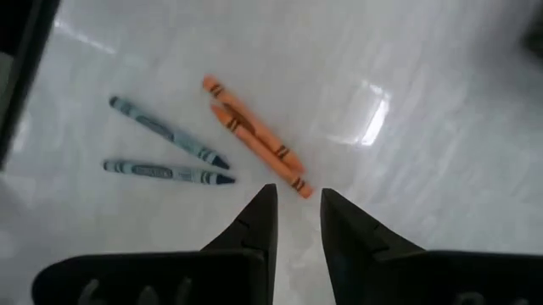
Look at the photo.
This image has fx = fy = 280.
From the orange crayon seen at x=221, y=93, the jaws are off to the right as seen in the photo.
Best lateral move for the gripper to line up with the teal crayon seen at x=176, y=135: left.
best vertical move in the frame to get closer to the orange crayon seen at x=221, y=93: up
